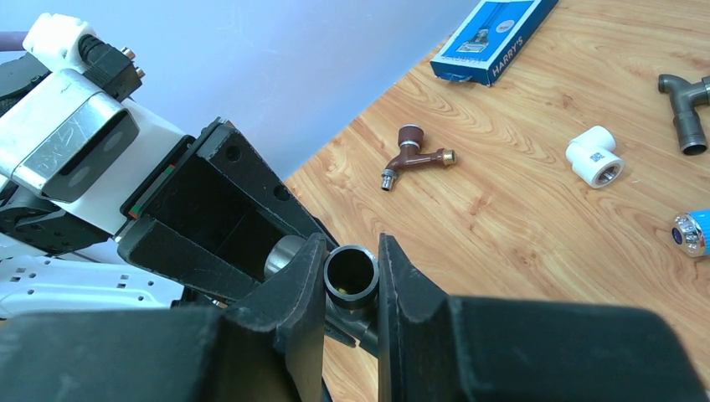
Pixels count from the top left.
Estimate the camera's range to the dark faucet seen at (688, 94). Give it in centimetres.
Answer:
about 37.1 cm
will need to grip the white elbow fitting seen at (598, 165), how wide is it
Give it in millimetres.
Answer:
about 49 mm
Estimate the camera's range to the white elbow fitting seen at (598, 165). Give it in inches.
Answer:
about 14.3 in
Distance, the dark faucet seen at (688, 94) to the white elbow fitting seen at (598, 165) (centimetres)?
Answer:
about 12.4 cm
